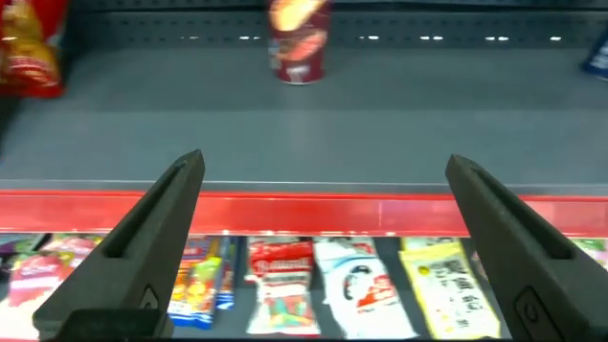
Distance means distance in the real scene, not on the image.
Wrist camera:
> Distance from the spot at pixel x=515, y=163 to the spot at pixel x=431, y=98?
10.4 centimetres
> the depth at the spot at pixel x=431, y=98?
32.5 centimetres
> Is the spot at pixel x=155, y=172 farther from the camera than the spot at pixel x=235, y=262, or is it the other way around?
the spot at pixel x=235, y=262
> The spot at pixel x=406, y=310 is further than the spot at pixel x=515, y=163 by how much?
23.7 centimetres
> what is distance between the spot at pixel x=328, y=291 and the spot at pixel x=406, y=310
13.0 centimetres
